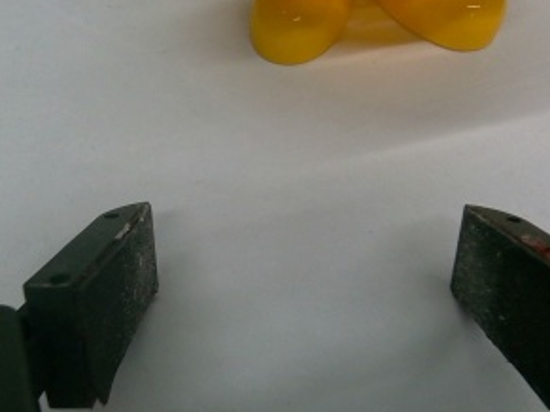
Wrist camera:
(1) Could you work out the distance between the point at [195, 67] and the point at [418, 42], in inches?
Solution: Around 3.1 inches.
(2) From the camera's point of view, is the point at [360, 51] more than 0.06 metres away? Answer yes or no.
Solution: yes
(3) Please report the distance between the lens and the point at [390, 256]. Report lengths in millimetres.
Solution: It's roughly 108 millimetres from the lens.
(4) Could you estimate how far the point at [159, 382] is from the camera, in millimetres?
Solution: Approximately 92 millimetres.
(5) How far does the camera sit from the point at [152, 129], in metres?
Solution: It's 0.126 metres away.
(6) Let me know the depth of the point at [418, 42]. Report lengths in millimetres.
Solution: Depth: 145 millimetres.
